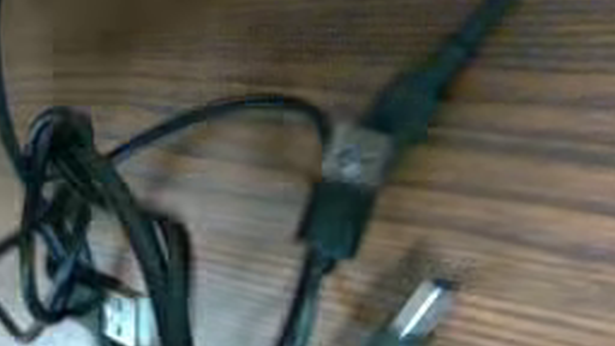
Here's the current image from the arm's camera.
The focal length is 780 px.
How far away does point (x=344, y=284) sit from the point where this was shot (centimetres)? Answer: 20.4 cm
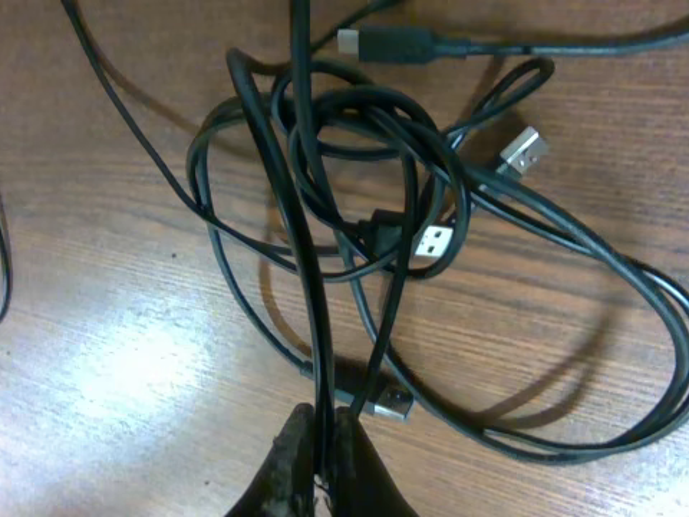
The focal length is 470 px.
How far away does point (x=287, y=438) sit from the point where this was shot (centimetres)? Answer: 7.6 cm
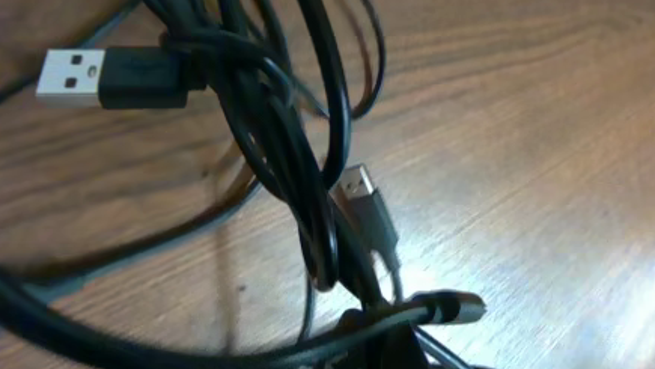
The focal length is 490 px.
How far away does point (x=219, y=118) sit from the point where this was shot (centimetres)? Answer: 18.0 cm
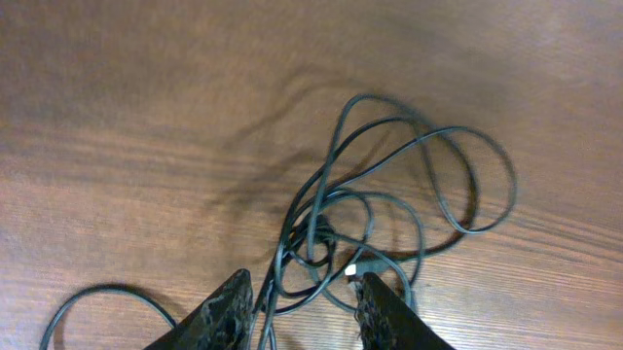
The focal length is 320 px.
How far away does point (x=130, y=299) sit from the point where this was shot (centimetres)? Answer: 18.6 cm
